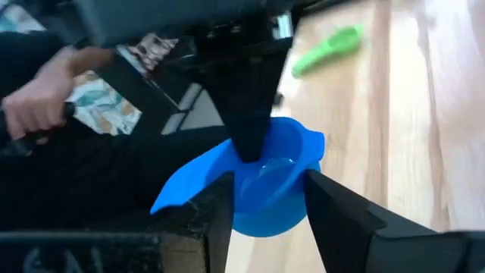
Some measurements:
[INFO] the blue cup gripper-relative location (metres; count right and up and forward as positive): [0.001, -0.012, -0.005]
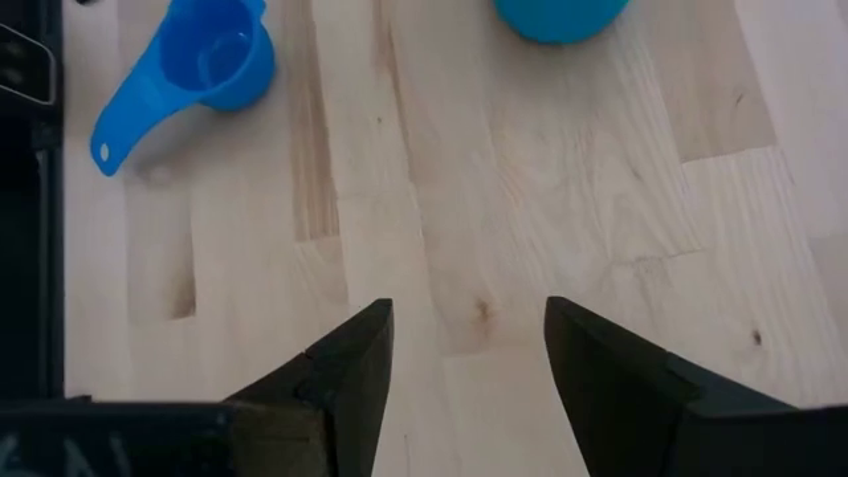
[INFO] the blue cup near (x=204, y=64) gripper-relative location (metres; use signs: + is right and up and forward): [-0.150, 0.066, 0.193]
